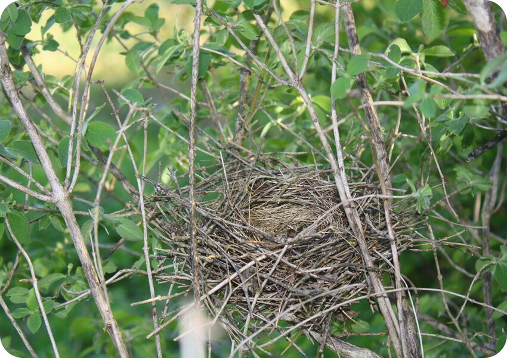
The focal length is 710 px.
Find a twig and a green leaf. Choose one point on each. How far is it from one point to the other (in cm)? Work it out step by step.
Twig: pixel (34, 287), depth ≈ 54.2 cm
Green leaf: pixel (19, 226), depth ≈ 56.3 cm
Offset across the image ≈ 4.9 cm
Depth offset = 56.3 - 54.2 = 2.1 cm
Distance = sqrt(offset across the image^2 + depth offset^2) = sqrt(4.9^2 + 2.1^2) = 5.3 cm
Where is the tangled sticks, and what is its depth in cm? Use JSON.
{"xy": [275, 246], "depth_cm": 55.7}
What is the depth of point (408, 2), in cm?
55.0
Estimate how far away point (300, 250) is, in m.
0.578
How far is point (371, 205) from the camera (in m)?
0.582
